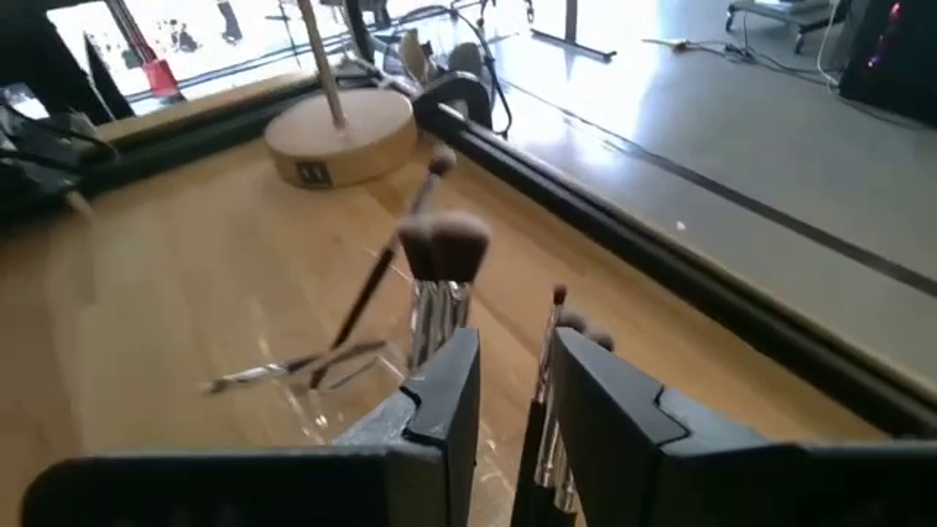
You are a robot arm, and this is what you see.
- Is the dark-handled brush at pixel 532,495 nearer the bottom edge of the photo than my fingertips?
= yes
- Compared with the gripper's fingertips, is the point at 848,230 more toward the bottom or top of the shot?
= top
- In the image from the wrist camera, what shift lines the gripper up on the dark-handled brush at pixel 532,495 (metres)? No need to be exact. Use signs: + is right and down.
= [+0.01, +0.06]
